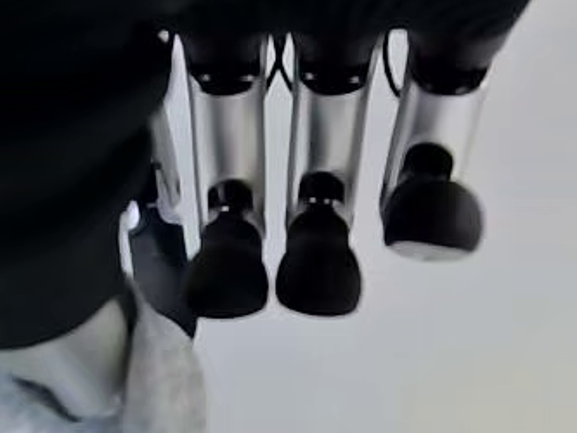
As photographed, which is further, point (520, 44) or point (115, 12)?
point (520, 44)

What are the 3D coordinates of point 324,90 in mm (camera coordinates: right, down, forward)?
(8, -28, 132)

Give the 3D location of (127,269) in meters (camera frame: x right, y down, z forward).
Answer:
(-0.049, 0.016, 0.163)

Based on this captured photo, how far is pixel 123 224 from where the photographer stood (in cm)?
9.9

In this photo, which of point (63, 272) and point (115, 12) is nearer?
point (115, 12)

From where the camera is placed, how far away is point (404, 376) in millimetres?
504

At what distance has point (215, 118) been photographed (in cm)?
13.4

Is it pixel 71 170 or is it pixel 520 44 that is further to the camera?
pixel 520 44

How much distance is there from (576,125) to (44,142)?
0.540 metres

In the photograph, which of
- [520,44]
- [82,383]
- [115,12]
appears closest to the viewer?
[115,12]

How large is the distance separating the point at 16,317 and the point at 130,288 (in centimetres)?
4.5

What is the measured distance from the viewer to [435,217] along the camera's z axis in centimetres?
12.1

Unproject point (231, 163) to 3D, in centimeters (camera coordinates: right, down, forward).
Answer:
(-1.5, -1.3, 14.2)

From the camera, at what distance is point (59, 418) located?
181 mm

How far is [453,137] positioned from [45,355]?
0.332 feet

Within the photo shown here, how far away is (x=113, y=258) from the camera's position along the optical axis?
97 millimetres

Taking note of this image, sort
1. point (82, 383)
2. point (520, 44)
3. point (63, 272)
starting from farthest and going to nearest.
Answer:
1. point (520, 44)
2. point (82, 383)
3. point (63, 272)

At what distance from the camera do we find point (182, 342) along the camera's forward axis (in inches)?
6.76

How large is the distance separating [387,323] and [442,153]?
0.405 meters

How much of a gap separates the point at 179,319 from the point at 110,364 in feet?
0.122

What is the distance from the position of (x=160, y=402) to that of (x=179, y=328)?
0.024 m

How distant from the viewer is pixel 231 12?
0.078 m

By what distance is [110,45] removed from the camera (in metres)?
0.065
